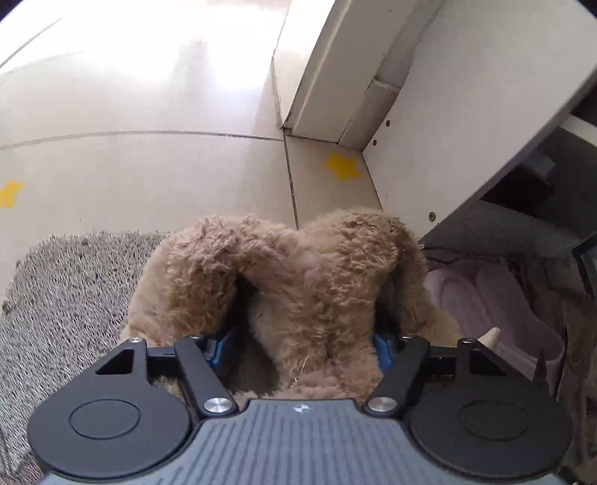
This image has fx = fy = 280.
Input: Between the mat at (x=66, y=291) and point (x=291, y=26), which is nearer the lens?
Output: mat at (x=66, y=291)
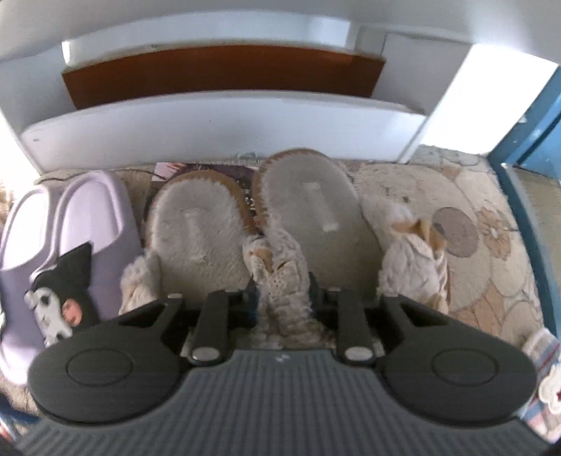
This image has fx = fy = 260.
Input: Between the patterned floor at (x=456, y=196) and point (x=184, y=107), which is nearer the lens?
Output: point (x=184, y=107)
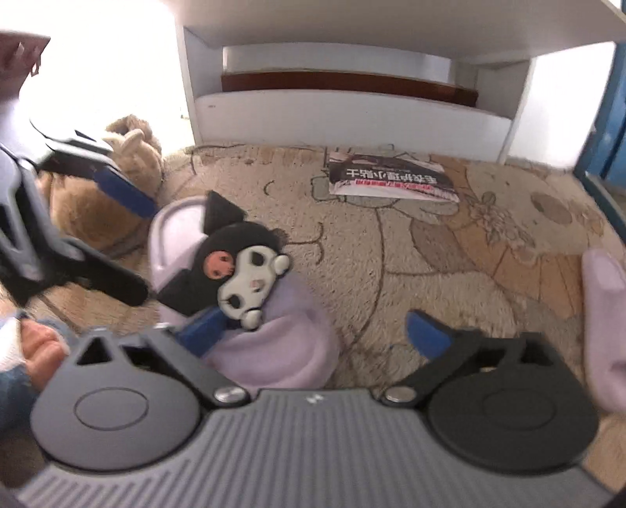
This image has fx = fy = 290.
Input: Between point (x=536, y=171) and point (x=393, y=185), which is nearer the lens?
Output: point (x=393, y=185)
